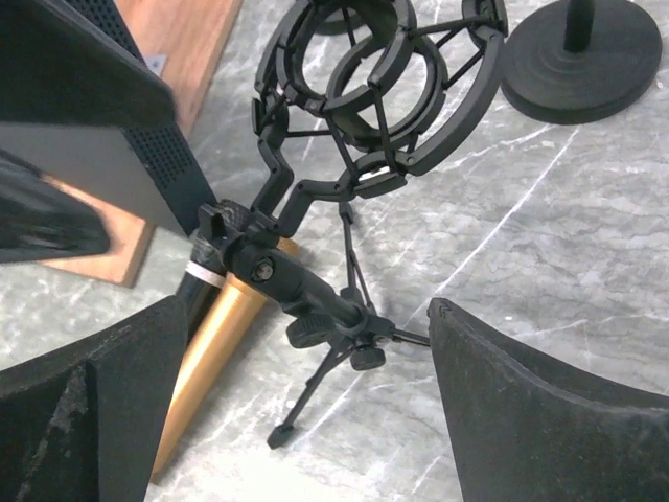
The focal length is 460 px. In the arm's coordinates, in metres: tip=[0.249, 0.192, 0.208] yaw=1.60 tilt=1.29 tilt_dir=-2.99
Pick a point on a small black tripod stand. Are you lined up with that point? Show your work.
Small black tripod stand: at (300, 288)
Going straight down, the gripper lands at: (424, 375)
Gap right in the image ≈ -0.018 m
Gap up in the image ≈ 0.019 m
Image right, in the arm's axes = (cos(yaw), sin(yaw)) = (cos(1.60), sin(1.60)) = (-0.029, 1.000)
Image up, in the arm's axes = (-sin(yaw), cos(yaw)) = (-1.000, -0.029)
Move = gap right × image right + gap up × image up = -0.018 × (-0.029, 1.000) + 0.019 × (-1.000, -0.029) = (-0.018, -0.019) m
Target = tip + move = (0.249, 0.192) + (-0.018, -0.019) = (0.231, 0.173) m
Length of the move = √((-0.018)² + (-0.019)²) = 0.026 m
Lined up (within 0.02 m)? 0.026 ≥ 0.02, so no
